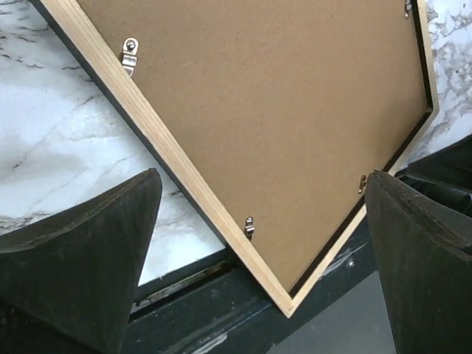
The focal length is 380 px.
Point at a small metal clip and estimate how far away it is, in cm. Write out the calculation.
Position in the image: (129, 47)
Opposite edges: (127, 72), (131, 38)
Size in pixels = √((131 - 127)² + (72 - 38)²) = 34 px
True size ≈ 2.0 cm
Distance from the camera = focal length × true size / size in pixels = 380 × 2.0 / 34 = 22.4 cm
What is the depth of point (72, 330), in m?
0.084
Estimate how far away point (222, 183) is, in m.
0.298
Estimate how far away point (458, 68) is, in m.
0.585
